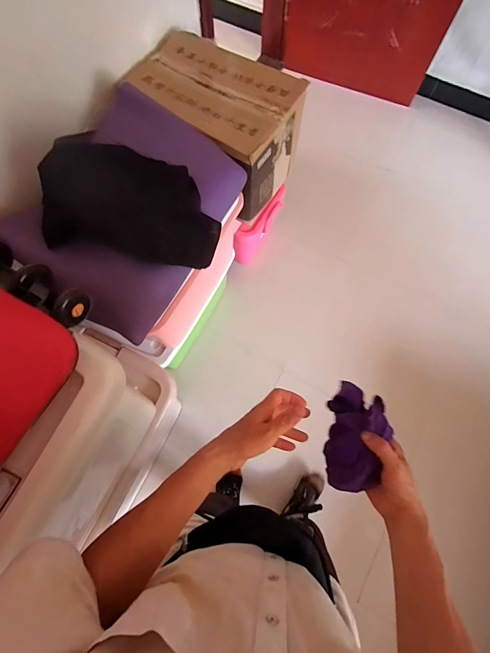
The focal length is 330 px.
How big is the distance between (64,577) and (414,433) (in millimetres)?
2239

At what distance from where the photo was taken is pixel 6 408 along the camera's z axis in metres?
0.377

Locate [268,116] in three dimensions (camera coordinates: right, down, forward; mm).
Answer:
(62, -558, 866)

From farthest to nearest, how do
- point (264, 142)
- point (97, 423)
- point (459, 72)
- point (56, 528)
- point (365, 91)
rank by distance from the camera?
point (365, 91) > point (459, 72) > point (264, 142) > point (56, 528) > point (97, 423)

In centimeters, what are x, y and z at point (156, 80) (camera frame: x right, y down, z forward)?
(-24.5, -68.0, 90.3)

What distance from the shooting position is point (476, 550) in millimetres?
1677

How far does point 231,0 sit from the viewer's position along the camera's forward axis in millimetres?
1755

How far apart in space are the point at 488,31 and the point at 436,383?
176.3 cm

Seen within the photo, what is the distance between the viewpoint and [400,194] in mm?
2102

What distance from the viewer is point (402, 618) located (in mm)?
375

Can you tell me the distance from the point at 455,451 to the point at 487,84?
190.7 centimetres

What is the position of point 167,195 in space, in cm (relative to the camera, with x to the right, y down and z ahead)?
(-15.5, -26.1, 65.1)

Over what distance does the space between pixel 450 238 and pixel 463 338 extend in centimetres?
59.6

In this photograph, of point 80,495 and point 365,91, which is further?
point 365,91

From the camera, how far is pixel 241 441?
40.7 centimetres

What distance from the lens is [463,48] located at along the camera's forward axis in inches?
60.92

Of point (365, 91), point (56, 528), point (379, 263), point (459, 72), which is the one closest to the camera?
point (56, 528)

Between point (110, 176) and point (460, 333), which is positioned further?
point (460, 333)

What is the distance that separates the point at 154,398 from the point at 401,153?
2056 mm

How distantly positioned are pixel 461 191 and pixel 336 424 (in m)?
1.981

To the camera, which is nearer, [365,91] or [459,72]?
[459,72]

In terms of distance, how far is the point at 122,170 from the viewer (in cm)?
64.0

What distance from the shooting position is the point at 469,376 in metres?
1.827
